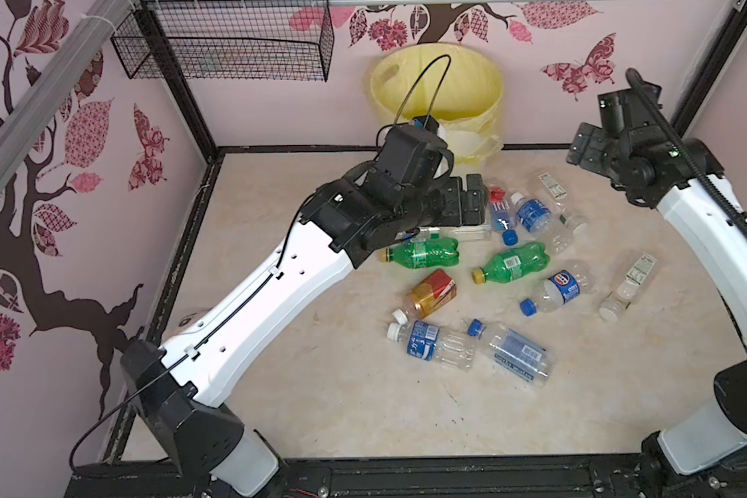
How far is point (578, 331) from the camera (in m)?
0.934
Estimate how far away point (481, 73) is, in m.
1.022
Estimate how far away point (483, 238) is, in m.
1.045
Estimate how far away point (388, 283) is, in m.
0.992
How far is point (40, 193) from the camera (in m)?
0.721
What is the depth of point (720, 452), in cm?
56.3
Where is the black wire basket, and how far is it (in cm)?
(272, 17), 94.3 cm
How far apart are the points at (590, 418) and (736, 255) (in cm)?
48.2
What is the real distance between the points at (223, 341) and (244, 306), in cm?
3.3
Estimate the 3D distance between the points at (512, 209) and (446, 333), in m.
0.319
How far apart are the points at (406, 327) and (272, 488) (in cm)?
33.0
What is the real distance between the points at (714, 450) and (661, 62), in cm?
85.2
